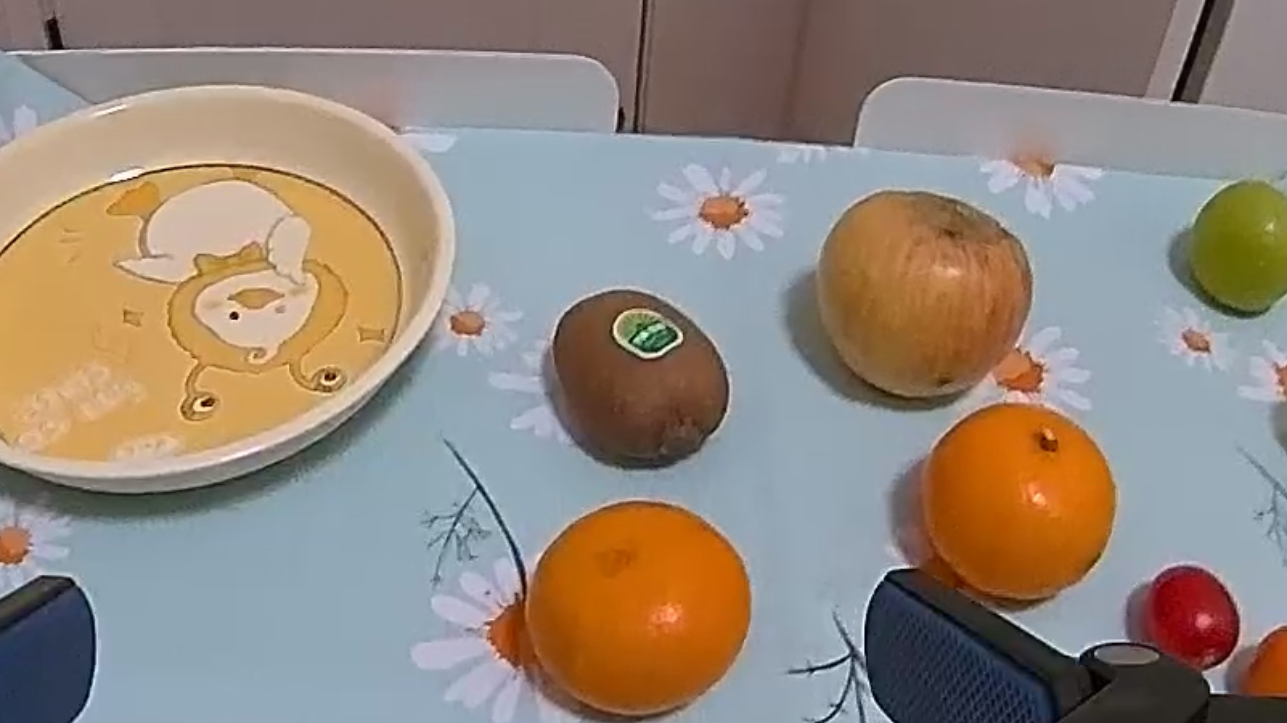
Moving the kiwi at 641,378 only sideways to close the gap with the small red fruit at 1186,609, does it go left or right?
right
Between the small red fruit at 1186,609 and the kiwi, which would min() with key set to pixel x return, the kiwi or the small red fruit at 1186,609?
the kiwi
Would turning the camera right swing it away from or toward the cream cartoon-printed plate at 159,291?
away from
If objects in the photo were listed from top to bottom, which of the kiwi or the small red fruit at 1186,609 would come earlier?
the kiwi
